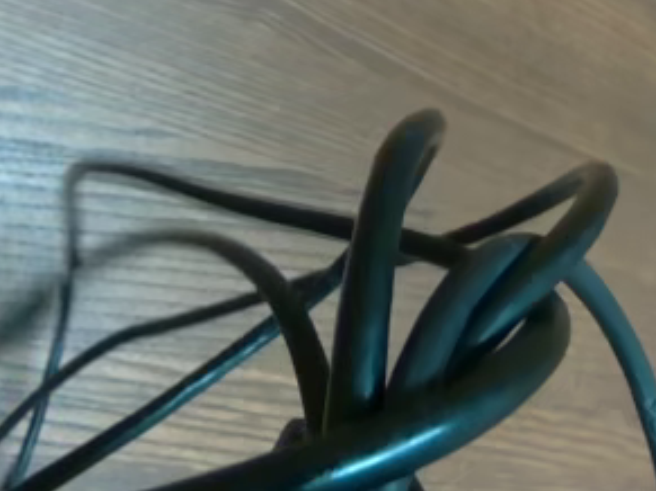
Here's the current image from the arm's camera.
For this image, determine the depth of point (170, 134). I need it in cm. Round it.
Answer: 40
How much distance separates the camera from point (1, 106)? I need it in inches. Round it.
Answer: 14
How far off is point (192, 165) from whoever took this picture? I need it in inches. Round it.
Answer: 16
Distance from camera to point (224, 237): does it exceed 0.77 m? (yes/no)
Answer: no
